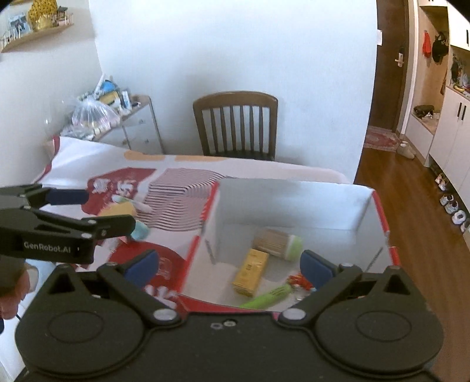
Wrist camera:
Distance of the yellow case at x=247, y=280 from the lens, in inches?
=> 12.1 inches
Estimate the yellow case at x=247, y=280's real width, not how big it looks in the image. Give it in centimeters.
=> 3.4 centimeters
